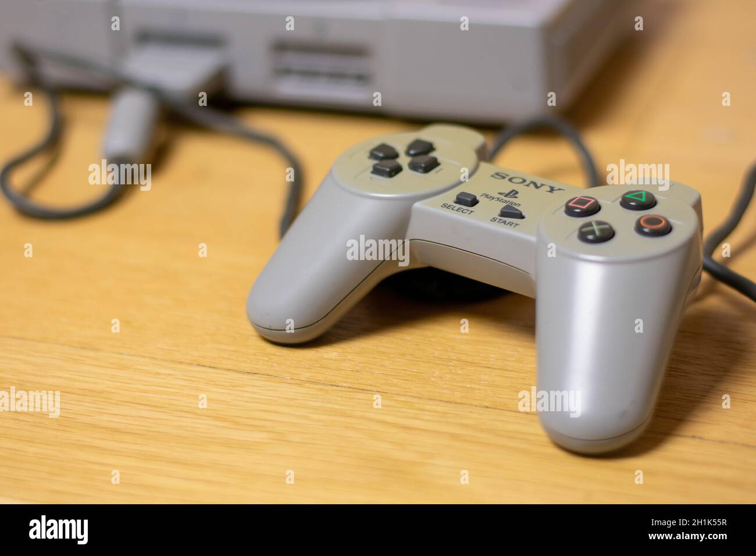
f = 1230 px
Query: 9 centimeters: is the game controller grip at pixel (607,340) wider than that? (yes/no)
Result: No
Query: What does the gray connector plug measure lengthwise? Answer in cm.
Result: 6.6 centimeters
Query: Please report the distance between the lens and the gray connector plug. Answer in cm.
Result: 55.5 centimeters
